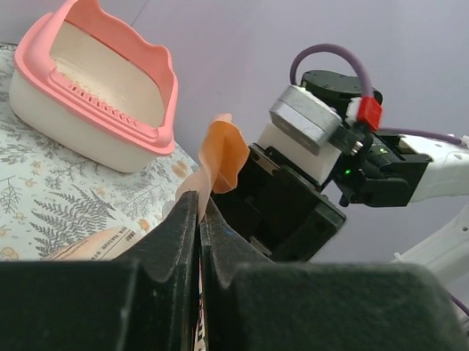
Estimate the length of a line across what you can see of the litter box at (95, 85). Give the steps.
Physical size ~ 28.0 cm
Endpoints: (25, 34), (174, 143)
Size in pixels = sqrt((174 - 25)**2 + (143 - 34)**2) = 185 px
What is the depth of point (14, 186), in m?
0.411
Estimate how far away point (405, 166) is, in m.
0.324
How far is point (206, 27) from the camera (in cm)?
85.5
